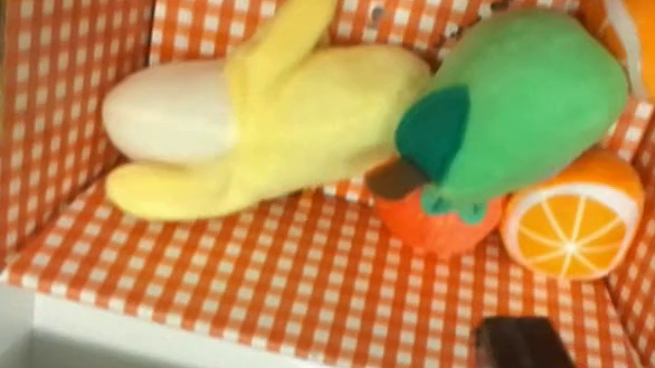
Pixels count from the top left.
the green fruit, width
In mm, please. A rough figure will do. Write numbers in words.
Seventy-six millimetres.
Do you think the box or the green fruit is closer to the camera?
The green fruit.
What's the as-the-crow-flies distance from the green fruit at column 537, row 91 to the peeled banana at column 324, row 114? In mm, please. A rough figure will do. Write numbers in words.
Seventy-eight millimetres.
What's the distance to the peeled banana from the camera position? In mm, please. A rough figure will do. Write numbers in words.
Three hundred five millimetres.
